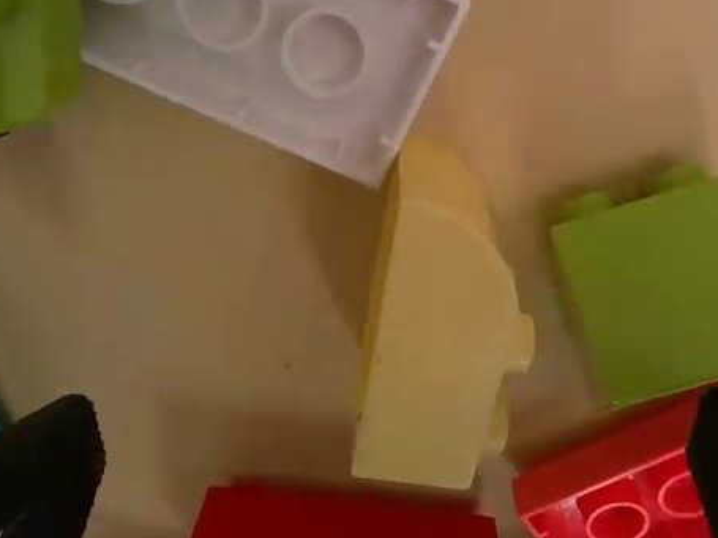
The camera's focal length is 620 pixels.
Input: If you walked around to the far side and faced the camera, would the red brick at [341, 532] be on your left or right relative to the green brick at [687, 283]?
[A] left
[B] right
Output: [B]
Input: If the red brick at [341, 532] and the pale yellow curved brick at [431, 332] were towed in a line straight toward the camera, would the red brick at [341, 532] be in front?
[A] yes
[B] no
Output: [B]
Input: If a vertical line is drawn on the image halfway between the green brick at [687, 283] and the red brick at [341, 532], is the green brick at [687, 283] to its right or left?
[A] left
[B] right
Output: [B]
Input: Which way should the wrist camera pan, left or right, to push the white brick at [248, 2] out of the image soonest?
[A] left
[B] right
Output: [B]
Input: Suppose a depth sensor's output is colored so far things are bright and near things are dark. Which of the red brick at [341, 532] or the white brick at [248, 2] shows up darker?
[A] the red brick
[B] the white brick
Output: [B]
Input: Scanning the picture right to left like Arabic text, which would you reach first, the pale yellow curved brick at [431, 332] or the white brick at [248, 2]?
[A] the pale yellow curved brick
[B] the white brick
Output: [A]
